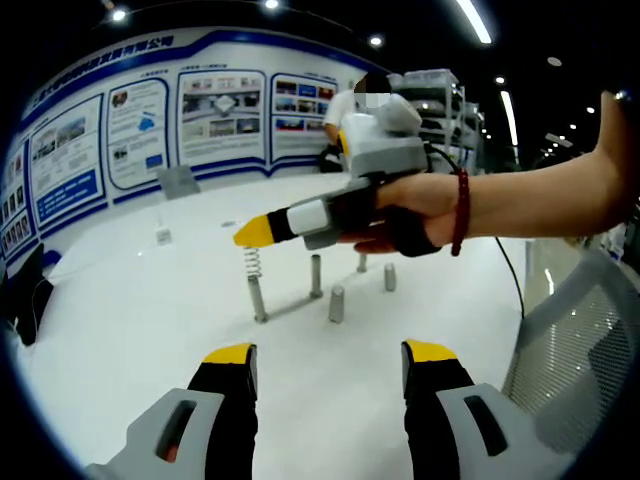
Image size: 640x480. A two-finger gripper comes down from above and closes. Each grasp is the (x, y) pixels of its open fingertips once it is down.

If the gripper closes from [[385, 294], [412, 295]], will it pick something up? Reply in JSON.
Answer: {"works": false, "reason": "misses"}

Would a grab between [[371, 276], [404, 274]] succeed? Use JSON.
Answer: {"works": true}

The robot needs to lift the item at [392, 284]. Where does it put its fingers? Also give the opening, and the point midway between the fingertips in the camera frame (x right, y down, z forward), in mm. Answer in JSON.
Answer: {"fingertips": [[376, 277], [401, 278]], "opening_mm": 38, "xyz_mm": [95, 48, 300]}

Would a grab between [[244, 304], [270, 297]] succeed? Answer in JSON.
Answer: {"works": true}

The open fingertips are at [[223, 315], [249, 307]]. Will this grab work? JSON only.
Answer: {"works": false, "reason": "finger_hits_object"}

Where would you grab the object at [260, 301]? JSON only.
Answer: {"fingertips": [[242, 304], [272, 297]]}

